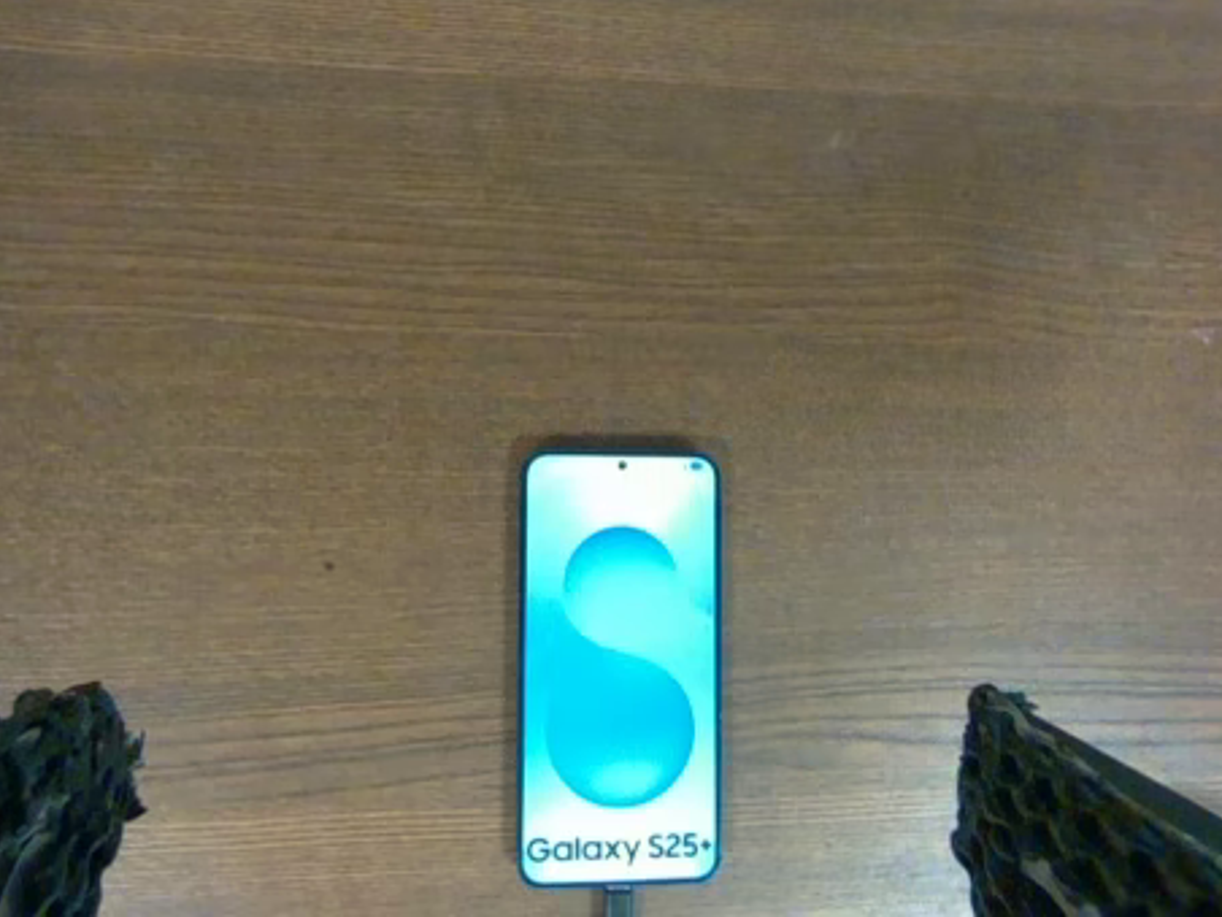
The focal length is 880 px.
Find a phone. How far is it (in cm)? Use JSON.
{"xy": [623, 509], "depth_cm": 33.1}
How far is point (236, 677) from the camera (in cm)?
31.7
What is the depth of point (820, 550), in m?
0.349
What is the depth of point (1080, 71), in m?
0.384
